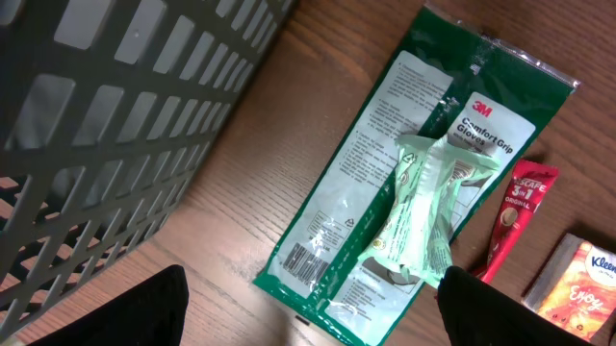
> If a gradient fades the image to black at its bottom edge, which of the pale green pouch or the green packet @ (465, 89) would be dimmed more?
the pale green pouch
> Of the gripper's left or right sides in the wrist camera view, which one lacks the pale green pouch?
left
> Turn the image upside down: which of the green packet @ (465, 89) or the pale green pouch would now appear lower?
the green packet
